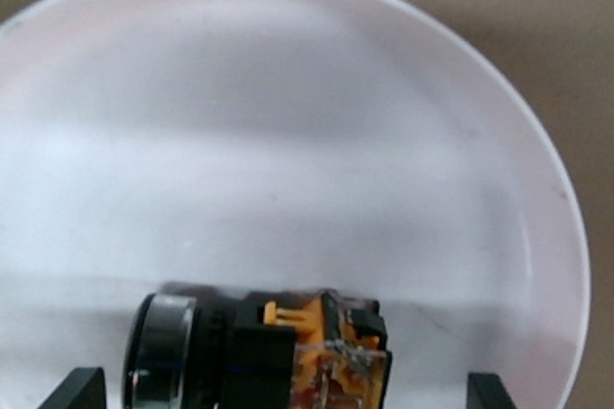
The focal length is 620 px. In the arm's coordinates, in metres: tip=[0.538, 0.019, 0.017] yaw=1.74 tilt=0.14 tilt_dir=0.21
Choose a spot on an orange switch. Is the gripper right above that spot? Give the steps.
Orange switch: pixel (257, 376)
Where the gripper would land: (291, 387)
Offset right in the picture: about -0.008 m
Offset up in the picture: about 0.009 m
Picture right, in the arm's axes = (cos(yaw), sin(yaw)) = (cos(1.74), sin(1.74)) = (-0.168, 0.986)
Picture up, in the arm's axes = (-sin(yaw), cos(yaw)) = (-0.986, -0.168)
Move = offset right * picture right + offset up * picture up = -0.008 * (-0.168, 0.986) + 0.009 * (-0.986, -0.168) = (-0.008, -0.009) m
Goal = tip + move = (0.538, 0.019) + (-0.008, -0.009) = (0.530, 0.010) m
Distance to move = sqrt((-0.008)^2 + (-0.009)^2) = 0.012 m
Lined up (within 0.02 m)? 0.012 < 0.02, so yes
